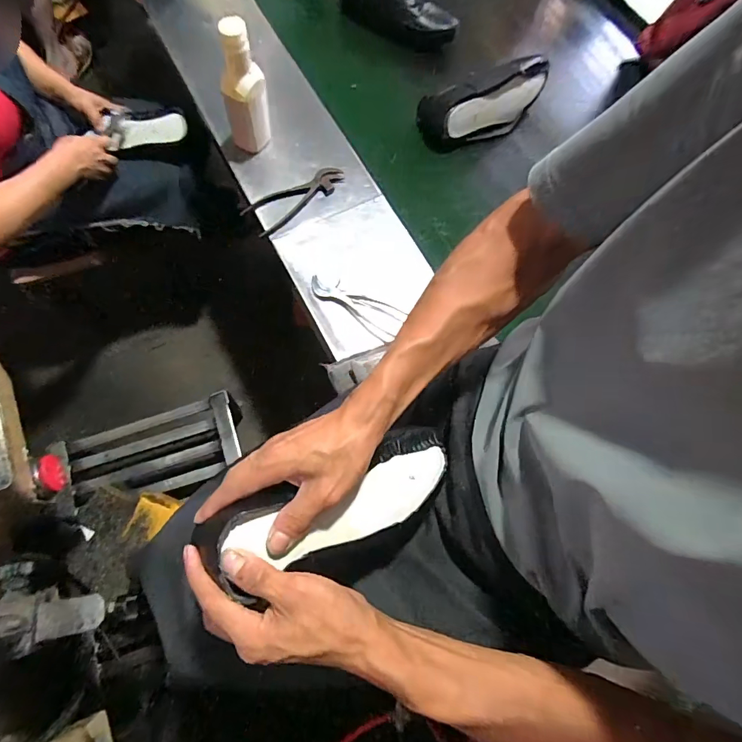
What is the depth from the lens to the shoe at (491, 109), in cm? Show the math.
Edges: (416, 125), (547, 79)
Real span across the line of sight ≈ 27.3 cm
Span in pixels = sqrt((547 - 416)^2 + (125 - 79)^2) = 139 px
Focal length ≈ 430 px
Distance = focal length * real span / span in pixels = 430 * 27.3 / 139 = 84.5 cm
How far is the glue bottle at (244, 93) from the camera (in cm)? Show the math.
Edges: (234, 15), (251, 154)
Real span across the line of sight ≈ 23.4 cm
Span in pixels = sqrt((251 - 234)^2 + (154 - 15)^2) = 140 px
Distance = focal length * real span / span in pixels = 430 * 23.4 / 140 = 71.9 cm
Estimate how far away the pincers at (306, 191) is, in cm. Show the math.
Edges: (260, 235), (344, 178)
Real span across the line of sight ≈ 18.2 cm
Span in pixels = sqrt((344 - 260)^2 + (235 - 178)^2) = 102 px
Distance = focal length * real span / span in pixels = 430 * 18.2 / 102 = 76.7 cm
